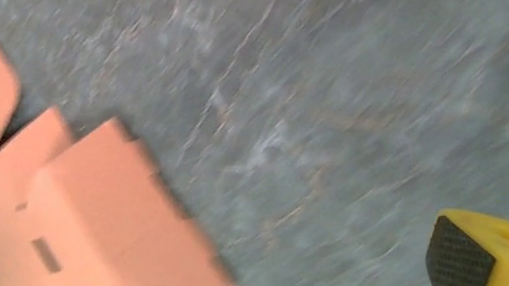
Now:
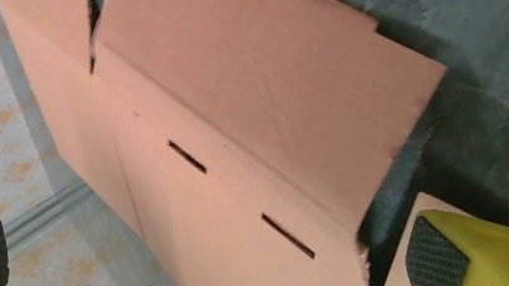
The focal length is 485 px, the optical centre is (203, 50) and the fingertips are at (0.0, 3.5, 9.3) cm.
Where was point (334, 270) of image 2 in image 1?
out of view
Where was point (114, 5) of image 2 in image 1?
[73, 156]
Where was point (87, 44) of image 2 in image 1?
out of view
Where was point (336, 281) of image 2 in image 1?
out of view
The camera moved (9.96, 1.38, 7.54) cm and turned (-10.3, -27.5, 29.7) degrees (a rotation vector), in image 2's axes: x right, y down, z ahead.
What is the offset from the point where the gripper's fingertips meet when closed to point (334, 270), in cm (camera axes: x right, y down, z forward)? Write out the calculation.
Match in image 1: out of view, so can't triangulate
Depth ≈ 13.7 cm
Right of the camera = (x − centre x) × depth ÷ focal length = (334 − 203) × 13.7 ÷ 485 = 3.7 cm
Down from the camera = (y − centre y) × depth ÷ focal length = (270 − 50) × 13.7 ÷ 485 = 6.2 cm
From the fingertips = (right, down, depth) − fingertips = (3.7, 6.2, 13.7) − (0.0, 3.5, 9.3) = (3.7, 2.7, 4.4) cm
Between the fingers? no
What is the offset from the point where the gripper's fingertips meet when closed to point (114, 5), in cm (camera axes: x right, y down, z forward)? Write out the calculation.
Match in image 1: (73, 156)
Lens distortion: small
Corrected for the turn = (73, 156) rotated by (10.3, 27.5, -29.7) degrees = (348, 59)
Shift in x = 348 − 114 = 234 px
Pixels from centre = 348 − 203 = 145 px
Depth = (focal length × move right − pixels from centre × move ahead) ÷ shift = (485 × 9.96 − 145 × 7.54) ÷ 234 = (4830.6 − 1093.3) ÷ 234 = 3737.3 ÷ 234 = 16.0 cm
Right of the camera = (x − centre x) × depth ÷ focal length = (114 − 203) × 16.0 ÷ 485 = -2.9 cm
Down from the camera = (y − centre y) × depth ÷ focal length = (5 − 50) × 16.0 ÷ 485 = -1.5 cm
From the fingertips = (right, down, depth) − fingertips = (-2.9, -1.5, 16.0) − (0.0, 3.5, 9.3) = (-2.9, -5.0, 6.7) cm
Between the fingers? no
